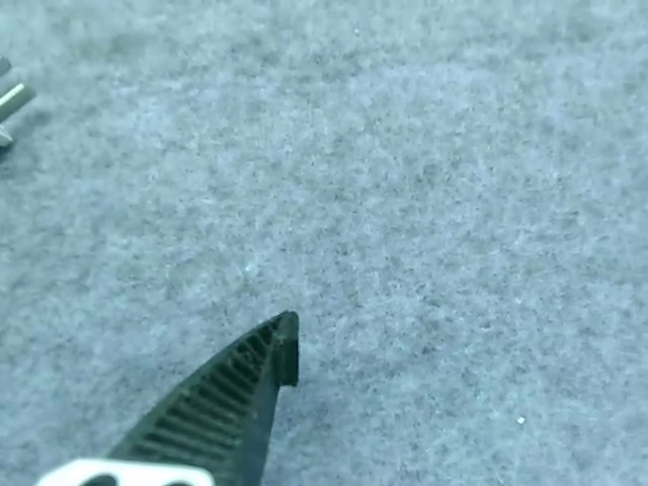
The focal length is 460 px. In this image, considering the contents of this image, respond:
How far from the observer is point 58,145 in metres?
0.140

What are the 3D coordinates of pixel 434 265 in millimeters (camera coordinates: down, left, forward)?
(7, -30, 138)

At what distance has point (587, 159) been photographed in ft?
0.482

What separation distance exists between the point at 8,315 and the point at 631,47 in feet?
0.703

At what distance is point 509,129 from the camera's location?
148 mm

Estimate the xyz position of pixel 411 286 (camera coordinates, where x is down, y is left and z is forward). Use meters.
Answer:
(0.013, -0.023, 0.137)

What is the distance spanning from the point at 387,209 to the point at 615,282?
0.073 metres

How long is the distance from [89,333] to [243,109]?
0.263ft

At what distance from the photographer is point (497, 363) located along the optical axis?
0.134 m

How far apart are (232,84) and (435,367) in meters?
0.108

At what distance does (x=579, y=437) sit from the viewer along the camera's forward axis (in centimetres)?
13.1

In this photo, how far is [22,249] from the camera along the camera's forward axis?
0.436 ft

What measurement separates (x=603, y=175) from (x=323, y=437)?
0.388 ft

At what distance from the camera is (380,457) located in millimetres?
128

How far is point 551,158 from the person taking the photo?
14.6 centimetres

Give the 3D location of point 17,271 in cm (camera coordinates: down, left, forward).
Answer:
(0.8, 9.1, 13.2)

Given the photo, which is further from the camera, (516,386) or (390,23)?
(390,23)

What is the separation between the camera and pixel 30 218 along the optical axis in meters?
0.135

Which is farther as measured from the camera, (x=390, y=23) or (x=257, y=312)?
(x=390, y=23)

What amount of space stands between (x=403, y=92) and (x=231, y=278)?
0.265ft
